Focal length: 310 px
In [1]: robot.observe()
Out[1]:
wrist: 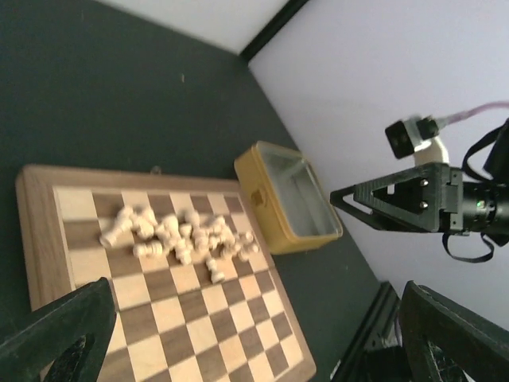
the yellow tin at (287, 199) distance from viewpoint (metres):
0.629
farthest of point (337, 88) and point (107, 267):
point (337, 88)
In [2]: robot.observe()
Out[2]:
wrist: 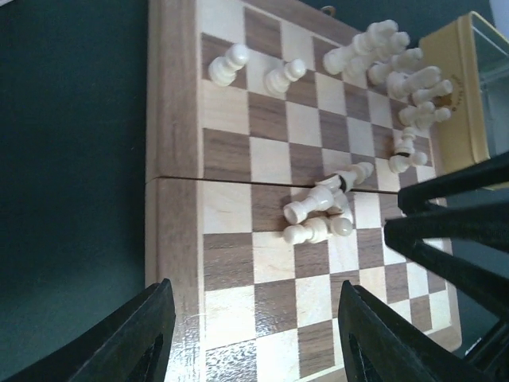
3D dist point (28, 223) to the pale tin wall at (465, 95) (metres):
0.397
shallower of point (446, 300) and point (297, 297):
point (297, 297)
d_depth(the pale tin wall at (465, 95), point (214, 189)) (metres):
0.157
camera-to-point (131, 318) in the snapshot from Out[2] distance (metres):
0.068
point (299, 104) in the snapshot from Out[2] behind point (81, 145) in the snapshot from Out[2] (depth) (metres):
0.058
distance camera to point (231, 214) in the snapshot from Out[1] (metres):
0.439
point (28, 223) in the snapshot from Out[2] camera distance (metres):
0.144
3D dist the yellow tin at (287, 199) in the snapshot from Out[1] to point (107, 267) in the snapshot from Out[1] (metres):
0.406
